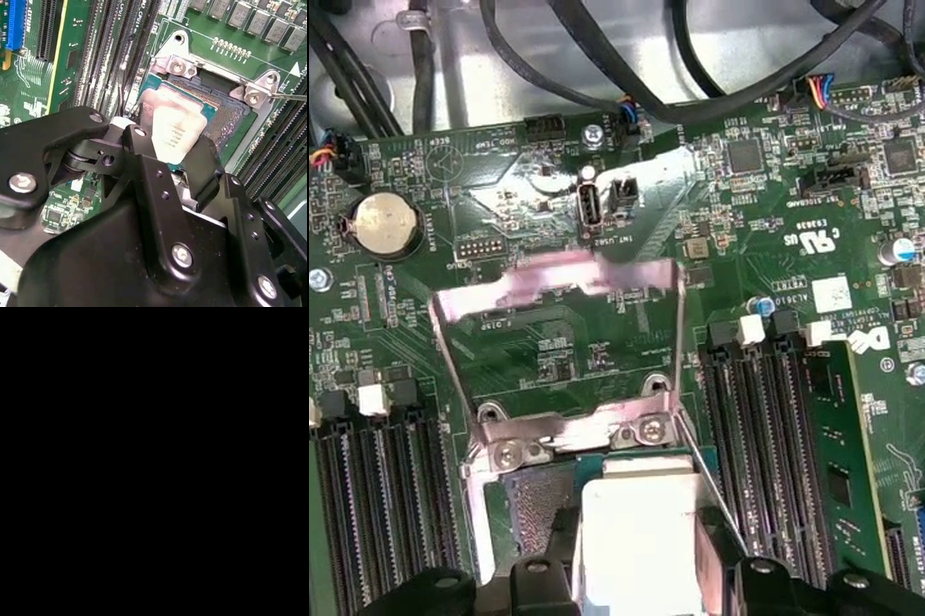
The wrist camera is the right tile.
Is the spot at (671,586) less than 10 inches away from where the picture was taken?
Yes.

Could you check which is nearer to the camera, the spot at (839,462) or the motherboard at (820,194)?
The spot at (839,462), I think.

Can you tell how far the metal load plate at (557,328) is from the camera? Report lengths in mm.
It's 169 millimeters away.

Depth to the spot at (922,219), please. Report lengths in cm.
Around 18.6 centimeters.

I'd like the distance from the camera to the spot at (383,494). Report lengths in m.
Its depth is about 0.157 meters.

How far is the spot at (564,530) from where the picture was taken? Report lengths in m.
About 0.133 meters from the camera.

